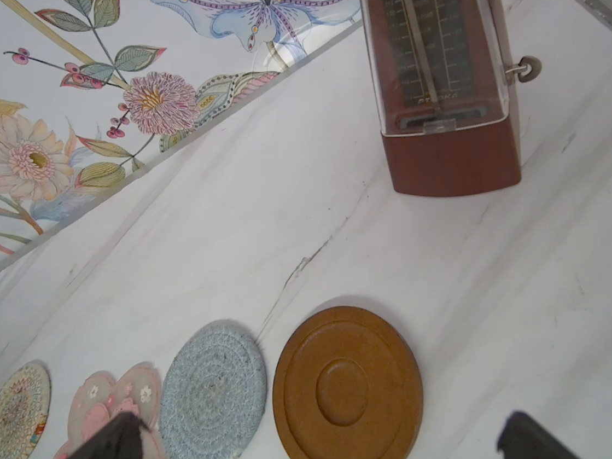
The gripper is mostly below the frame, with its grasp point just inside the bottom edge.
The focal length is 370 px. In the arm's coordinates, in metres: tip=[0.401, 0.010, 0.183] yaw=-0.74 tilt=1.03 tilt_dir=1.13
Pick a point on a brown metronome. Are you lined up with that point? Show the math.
Brown metronome: pixel (435, 19)
Going straight down, the gripper lands at: (431, 432)
Gap right in the image: about 0.051 m
Gap up in the image: about 0.175 m
Image right, in the arm's axes = (cos(yaw), sin(yaw)) = (cos(-0.74), sin(-0.74)) = (0.738, -0.674)
Image up, in the arm's axes = (-sin(yaw), cos(yaw)) = (0.674, 0.738)
Move = gap right * image right + gap up * image up = 0.051 * (0.738, -0.674) + 0.175 * (0.674, 0.738) = (0.156, 0.095) m
Target = tip + move = (0.401, 0.010) + (0.156, 0.095) = (0.557, 0.105) m
Distance to move = sqrt(0.156^2 + 0.095^2) = 0.183 m
Lined up (within 0.02 m)? 0.183 >= 0.02, so no
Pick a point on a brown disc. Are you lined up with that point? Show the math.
Brown disc: pixel (347, 382)
Going straight down, the gripper lands at: (431, 432)
Gap right in the image: about -0.052 m
Gap up in the image: about 0.030 m
Image right, in the arm's axes = (cos(yaw), sin(yaw)) = (cos(-0.74), sin(-0.74)) = (0.738, -0.674)
Image up, in the arm's axes = (-sin(yaw), cos(yaw)) = (0.674, 0.738)
Move = gap right * image right + gap up * image up = -0.052 * (0.738, -0.674) + 0.030 * (0.674, 0.738) = (-0.018, 0.057) m
Target = tip + move = (0.401, 0.010) + (-0.018, 0.057) = (0.383, 0.067) m
Distance to move = sqrt((-0.018)^2 + 0.057^2) = 0.060 m
Lined up (within 0.02 m)? 0.060 >= 0.02, so no
